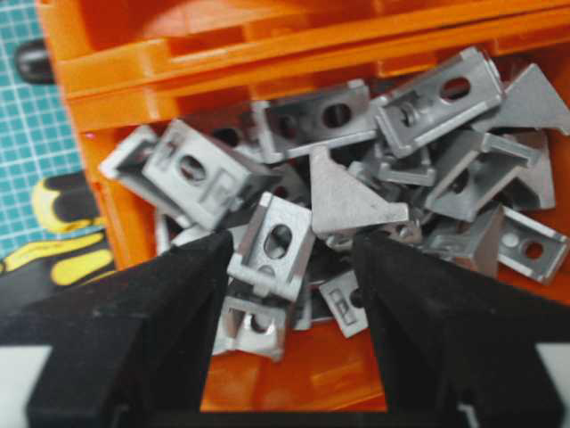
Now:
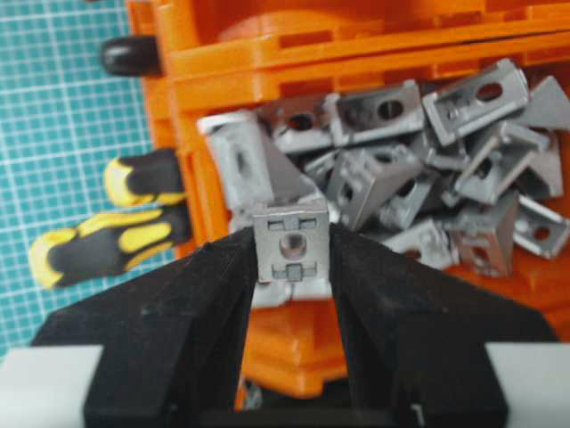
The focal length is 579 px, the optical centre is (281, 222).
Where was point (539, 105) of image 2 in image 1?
[520, 100]
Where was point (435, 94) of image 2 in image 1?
[383, 97]
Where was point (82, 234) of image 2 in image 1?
[9, 268]
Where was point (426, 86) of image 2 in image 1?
[378, 86]
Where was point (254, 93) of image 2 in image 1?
[149, 110]
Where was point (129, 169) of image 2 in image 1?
[56, 193]
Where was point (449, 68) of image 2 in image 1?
[398, 64]
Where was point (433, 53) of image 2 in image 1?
[374, 48]
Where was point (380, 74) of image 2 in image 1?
[309, 77]
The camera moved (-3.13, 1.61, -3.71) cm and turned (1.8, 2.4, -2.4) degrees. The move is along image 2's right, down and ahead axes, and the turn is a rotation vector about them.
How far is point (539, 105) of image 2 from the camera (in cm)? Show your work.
In image 1: (520, 100)
Lens distortion: small
Without the rotation = (520, 100) rotated by (-1.8, -2.4, 2.4) degrees = (495, 130)
Parallax in x = 495 − 539 = -44 px
Pixels from centre = 495 − 281 = 214 px
Depth = (focal length × move right − pixels from centre × move ahead) / parallax = (579 × (-3.13) − 214 × (-3.71)) / (-44) = (-1812.27 − (-793.94)) / (-44) = -1018.33 / (-44) = 23.1 cm
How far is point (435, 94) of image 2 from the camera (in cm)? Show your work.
In image 1: (383, 97)
Lens distortion: small
Without the rotation = (383, 97) rotated by (-1.8, -2.4, 2.4) degrees = (362, 120)
Parallax in x = 362 − 435 = -73 px
Pixels from centre = 362 − 281 = 81 px
Depth = (focal length × move right − pixels from centre × move ahead) / parallax = (579 × (-3.13) − 81 × (-3.71)) / (-73) = (-1812.27 − (-300.51)) / (-73) = -1511.76 / (-73) = 20.7 cm
